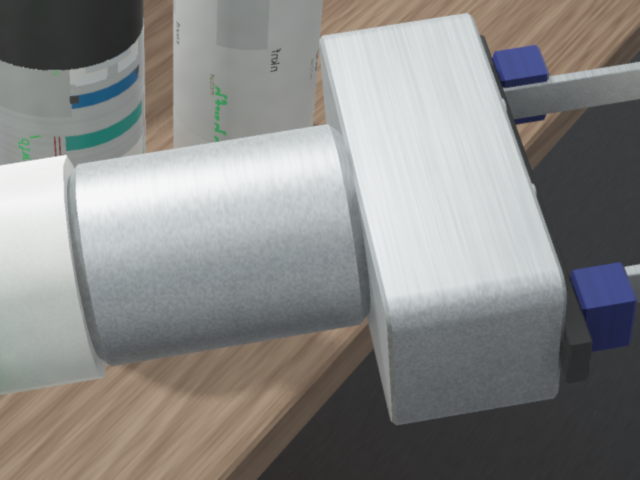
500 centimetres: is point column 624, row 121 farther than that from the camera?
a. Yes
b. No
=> b. No
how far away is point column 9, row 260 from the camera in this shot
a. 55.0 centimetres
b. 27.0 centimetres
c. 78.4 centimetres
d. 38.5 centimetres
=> d. 38.5 centimetres
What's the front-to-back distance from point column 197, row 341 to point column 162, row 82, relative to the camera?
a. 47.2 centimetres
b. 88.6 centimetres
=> a. 47.2 centimetres
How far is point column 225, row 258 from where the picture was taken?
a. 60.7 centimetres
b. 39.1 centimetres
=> b. 39.1 centimetres
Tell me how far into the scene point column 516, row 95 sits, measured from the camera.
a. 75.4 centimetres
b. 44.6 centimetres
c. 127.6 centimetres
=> b. 44.6 centimetres
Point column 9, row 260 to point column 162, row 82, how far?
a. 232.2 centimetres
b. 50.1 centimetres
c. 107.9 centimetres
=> b. 50.1 centimetres
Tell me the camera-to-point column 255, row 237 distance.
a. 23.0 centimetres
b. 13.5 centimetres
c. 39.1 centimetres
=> c. 39.1 centimetres
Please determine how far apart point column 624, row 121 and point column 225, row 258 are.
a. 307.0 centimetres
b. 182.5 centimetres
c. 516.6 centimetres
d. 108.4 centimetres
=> b. 182.5 centimetres
